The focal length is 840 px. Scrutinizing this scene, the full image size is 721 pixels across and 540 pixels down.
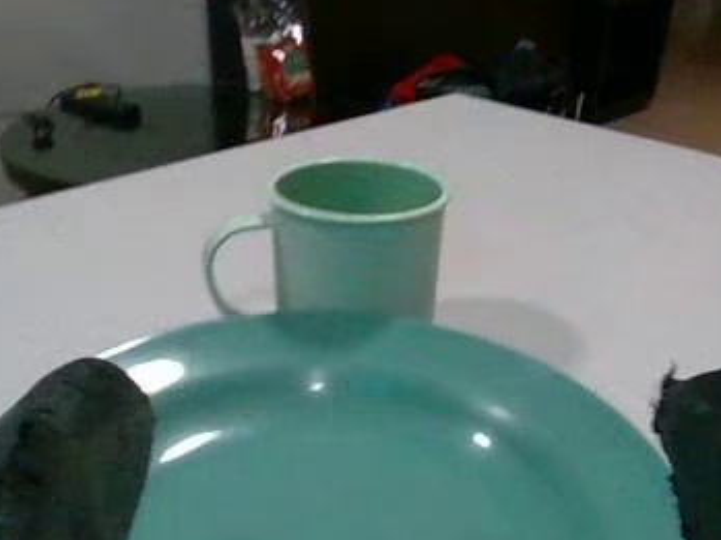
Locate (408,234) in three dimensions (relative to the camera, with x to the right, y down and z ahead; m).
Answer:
(0.019, -0.014, 0.348)

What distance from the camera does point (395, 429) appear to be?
1.066 feet

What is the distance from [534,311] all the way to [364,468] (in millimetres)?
175

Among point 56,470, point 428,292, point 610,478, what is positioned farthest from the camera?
point 428,292

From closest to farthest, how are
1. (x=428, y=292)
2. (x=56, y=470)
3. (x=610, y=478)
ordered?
(x=56, y=470)
(x=610, y=478)
(x=428, y=292)

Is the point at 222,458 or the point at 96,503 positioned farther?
the point at 222,458

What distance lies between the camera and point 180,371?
323mm

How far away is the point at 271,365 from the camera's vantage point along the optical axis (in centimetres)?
33.6

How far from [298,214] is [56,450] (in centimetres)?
27.0

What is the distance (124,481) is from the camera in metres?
0.090

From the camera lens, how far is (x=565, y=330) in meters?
0.429

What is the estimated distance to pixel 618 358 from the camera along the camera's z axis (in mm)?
400

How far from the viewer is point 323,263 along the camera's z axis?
1.141ft

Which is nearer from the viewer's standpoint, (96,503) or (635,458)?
(96,503)

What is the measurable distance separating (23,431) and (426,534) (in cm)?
22.4

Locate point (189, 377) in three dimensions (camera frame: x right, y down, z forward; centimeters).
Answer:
(-6.7, 4.2, 32.3)

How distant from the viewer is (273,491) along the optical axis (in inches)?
11.66

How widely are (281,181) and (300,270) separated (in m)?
0.044

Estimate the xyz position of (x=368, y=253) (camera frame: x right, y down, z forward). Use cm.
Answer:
(0.3, -0.6, 34.6)

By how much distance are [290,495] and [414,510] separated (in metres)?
0.045

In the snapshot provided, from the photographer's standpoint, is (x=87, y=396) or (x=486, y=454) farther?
(x=486, y=454)

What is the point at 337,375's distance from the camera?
1.113ft
